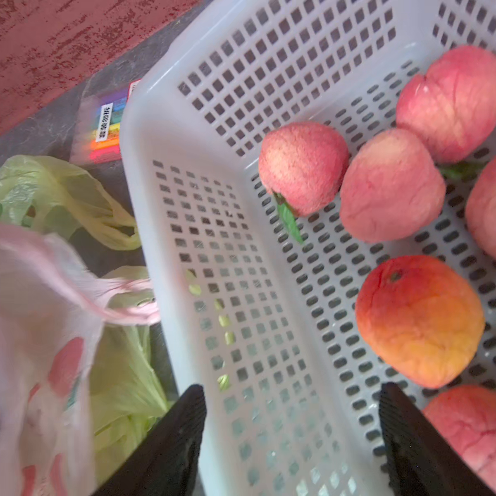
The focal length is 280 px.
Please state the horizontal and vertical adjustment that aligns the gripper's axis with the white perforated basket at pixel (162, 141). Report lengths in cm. 9.5 centimeters left, then 5.8 centimeters up.
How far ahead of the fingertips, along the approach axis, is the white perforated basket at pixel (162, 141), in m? Roughly 0.153 meters.
